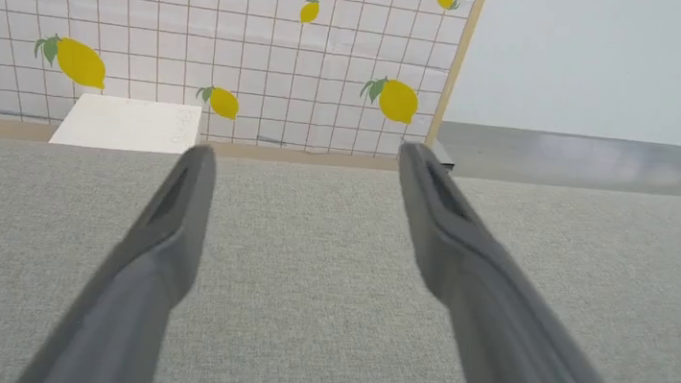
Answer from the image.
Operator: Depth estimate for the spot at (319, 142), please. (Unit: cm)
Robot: Approximately 95.4 cm.
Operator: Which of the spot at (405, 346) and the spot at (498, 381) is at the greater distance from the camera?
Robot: It would be the spot at (405, 346).
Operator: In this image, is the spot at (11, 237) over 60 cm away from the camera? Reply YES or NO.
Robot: NO.
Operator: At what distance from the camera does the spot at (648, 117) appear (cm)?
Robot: Looks like 128.3 cm.
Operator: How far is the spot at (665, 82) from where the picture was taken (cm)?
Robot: It's about 122.0 cm away.
